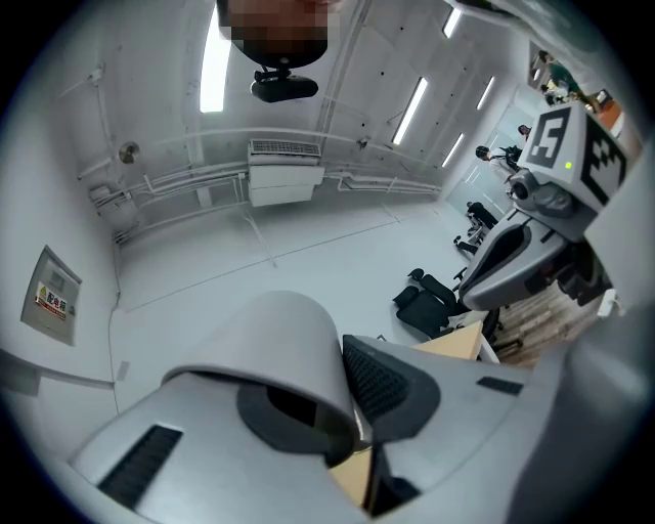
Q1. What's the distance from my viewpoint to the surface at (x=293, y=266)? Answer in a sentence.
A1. Looking through the camera, the surface at (x=293, y=266) is about 162 centimetres away.

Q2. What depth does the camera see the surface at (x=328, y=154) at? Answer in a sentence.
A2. In camera coordinates, the surface at (x=328, y=154) has a depth of 253 centimetres.

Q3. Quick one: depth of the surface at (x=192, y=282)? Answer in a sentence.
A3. The surface at (x=192, y=282) has a depth from the camera of 118 centimetres.

